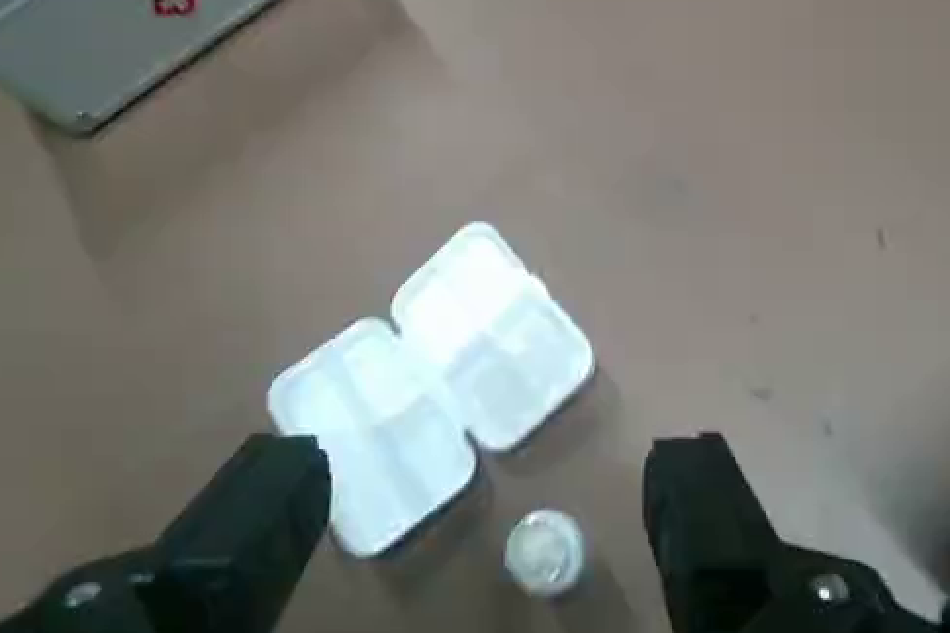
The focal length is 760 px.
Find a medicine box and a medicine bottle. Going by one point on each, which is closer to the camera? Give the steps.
Medicine box: pixel (433, 385), depth ≈ 39.9 cm
Medicine bottle: pixel (545, 551), depth ≈ 32.2 cm
Compare the depths: 32.2 < 39.9
Answer: medicine bottle
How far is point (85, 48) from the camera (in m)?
0.49
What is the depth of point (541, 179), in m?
0.45
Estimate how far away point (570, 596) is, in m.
0.36
